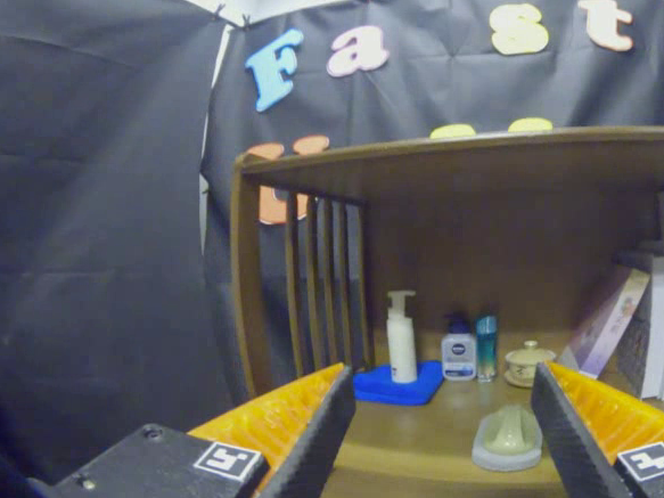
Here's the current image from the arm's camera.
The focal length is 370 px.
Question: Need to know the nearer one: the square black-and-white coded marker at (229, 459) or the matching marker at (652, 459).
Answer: matching marker

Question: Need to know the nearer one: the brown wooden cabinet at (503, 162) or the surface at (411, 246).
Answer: brown wooden cabinet at (503, 162)

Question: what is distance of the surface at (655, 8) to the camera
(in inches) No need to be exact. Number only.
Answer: 23

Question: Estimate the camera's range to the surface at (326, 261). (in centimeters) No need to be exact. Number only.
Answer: 57

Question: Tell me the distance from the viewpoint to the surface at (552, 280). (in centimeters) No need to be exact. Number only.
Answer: 53

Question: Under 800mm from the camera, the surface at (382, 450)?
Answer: yes

